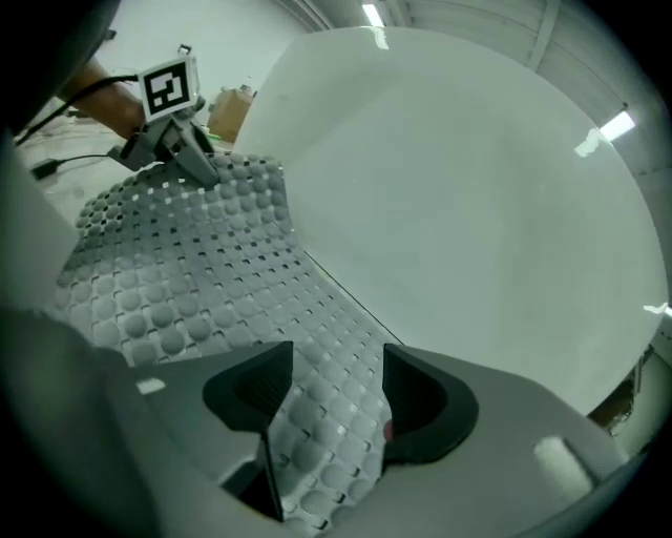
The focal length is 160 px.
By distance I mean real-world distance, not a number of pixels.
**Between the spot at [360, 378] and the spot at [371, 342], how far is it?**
6.5 cm

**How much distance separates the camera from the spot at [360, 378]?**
16.9 cm

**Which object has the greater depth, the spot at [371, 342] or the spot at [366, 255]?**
the spot at [366, 255]

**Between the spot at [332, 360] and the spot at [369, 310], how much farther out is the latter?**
11.6 cm

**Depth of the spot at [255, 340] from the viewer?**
14.0 cm

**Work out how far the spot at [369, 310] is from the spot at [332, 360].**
13.5 cm

